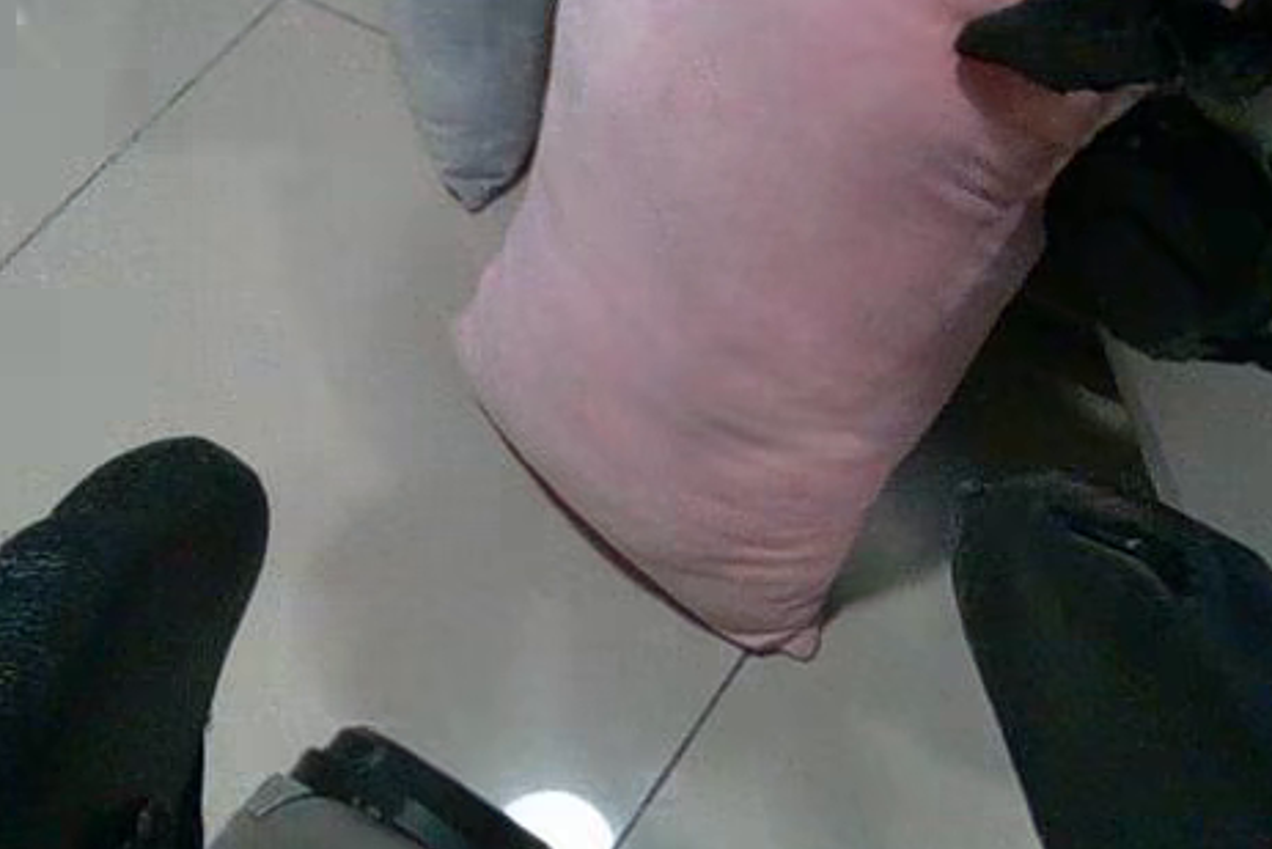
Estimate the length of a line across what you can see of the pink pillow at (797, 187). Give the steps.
Physical span ~ 21.3 cm
Opposite edges: (556, 56), (1005, 301)
Span in the image = sqrt((1005 - 556)**2 + (301 - 56)**2) = 511 px
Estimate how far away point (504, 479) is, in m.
0.663
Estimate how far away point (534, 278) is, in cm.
54.6
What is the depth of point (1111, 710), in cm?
7.9
